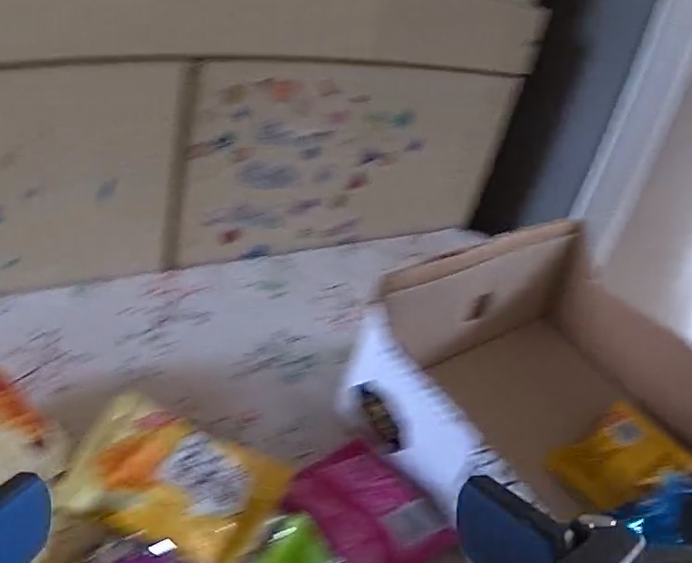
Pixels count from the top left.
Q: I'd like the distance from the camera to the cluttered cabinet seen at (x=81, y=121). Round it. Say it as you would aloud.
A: Thirty-five centimetres
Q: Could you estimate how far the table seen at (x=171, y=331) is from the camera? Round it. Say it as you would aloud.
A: Forty centimetres
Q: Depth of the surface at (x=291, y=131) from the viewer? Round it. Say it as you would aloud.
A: Forty-three centimetres
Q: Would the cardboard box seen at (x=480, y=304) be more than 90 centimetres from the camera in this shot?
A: No
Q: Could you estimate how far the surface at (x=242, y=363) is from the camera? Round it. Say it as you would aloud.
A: Thirty-nine centimetres
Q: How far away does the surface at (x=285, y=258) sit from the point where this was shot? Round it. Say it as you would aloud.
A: Forty-nine centimetres
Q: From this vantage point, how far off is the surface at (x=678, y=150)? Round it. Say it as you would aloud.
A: Fifty centimetres
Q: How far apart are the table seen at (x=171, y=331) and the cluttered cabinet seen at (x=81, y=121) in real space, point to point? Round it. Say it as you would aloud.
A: Fourteen centimetres
